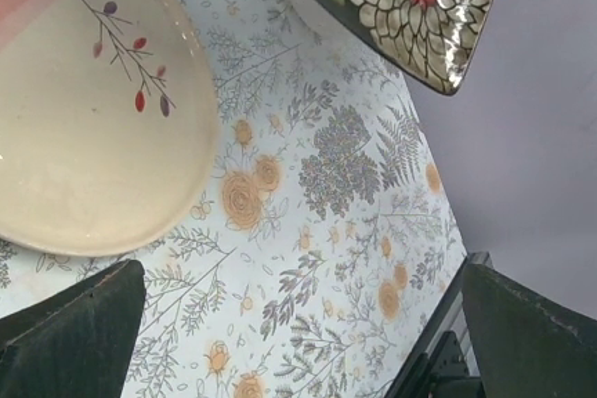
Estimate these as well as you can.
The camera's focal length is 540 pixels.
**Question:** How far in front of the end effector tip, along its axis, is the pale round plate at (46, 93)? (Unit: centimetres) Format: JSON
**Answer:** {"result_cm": 15.9}

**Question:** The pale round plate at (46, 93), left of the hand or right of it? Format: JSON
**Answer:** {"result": "left"}

